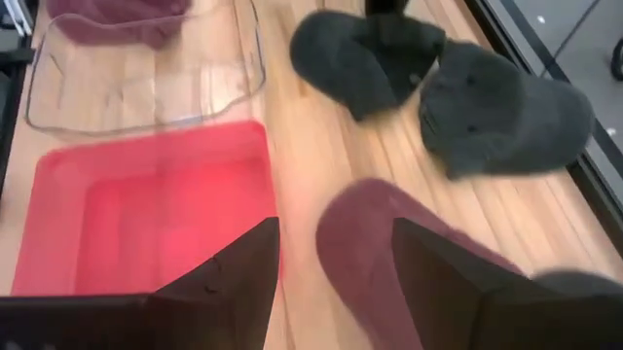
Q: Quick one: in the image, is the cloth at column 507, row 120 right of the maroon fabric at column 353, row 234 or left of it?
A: right
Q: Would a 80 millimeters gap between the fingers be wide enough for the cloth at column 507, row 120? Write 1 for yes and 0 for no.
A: 0
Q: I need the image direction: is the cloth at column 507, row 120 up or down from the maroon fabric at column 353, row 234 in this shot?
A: up
